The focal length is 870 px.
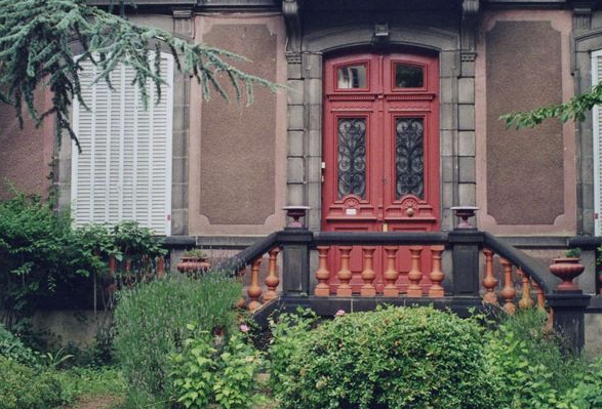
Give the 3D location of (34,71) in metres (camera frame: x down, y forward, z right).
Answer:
(-1.11, 7.42, -2.22)

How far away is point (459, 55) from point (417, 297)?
3.44 metres

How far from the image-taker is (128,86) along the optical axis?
11.0 m

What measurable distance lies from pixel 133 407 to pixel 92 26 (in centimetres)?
310

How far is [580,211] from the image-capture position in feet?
33.2

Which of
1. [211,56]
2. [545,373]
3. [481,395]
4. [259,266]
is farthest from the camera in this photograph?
[259,266]

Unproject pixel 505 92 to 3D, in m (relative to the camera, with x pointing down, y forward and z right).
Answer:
(-1.35, 10.42, 2.47)

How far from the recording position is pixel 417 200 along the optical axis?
10.6 m

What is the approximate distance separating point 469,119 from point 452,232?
6.83 ft

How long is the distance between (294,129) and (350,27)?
1435 millimetres

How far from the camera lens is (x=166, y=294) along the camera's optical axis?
23.9 ft

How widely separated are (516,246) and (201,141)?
3.99 meters

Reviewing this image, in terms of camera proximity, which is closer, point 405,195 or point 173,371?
point 173,371

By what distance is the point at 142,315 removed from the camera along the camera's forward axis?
7.14 metres

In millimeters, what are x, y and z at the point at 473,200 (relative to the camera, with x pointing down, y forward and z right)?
(-49, 10300, 2059)

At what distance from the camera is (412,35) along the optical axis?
34.9ft

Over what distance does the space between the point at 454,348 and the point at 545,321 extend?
7.33 ft

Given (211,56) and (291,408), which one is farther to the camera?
(211,56)

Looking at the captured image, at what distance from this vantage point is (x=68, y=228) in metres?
9.92

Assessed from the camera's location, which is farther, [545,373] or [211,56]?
[211,56]

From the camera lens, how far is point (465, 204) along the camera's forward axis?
10259 millimetres

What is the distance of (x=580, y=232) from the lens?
10079 mm

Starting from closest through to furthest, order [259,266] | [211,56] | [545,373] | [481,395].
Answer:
[481,395]
[545,373]
[211,56]
[259,266]
